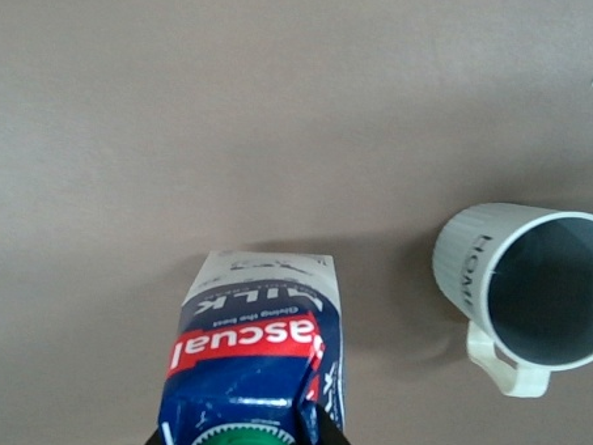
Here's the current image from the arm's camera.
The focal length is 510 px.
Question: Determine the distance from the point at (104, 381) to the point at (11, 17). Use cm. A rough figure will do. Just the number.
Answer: 25

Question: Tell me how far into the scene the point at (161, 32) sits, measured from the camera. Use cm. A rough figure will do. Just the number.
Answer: 33

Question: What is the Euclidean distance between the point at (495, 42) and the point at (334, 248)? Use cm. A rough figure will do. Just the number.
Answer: 17

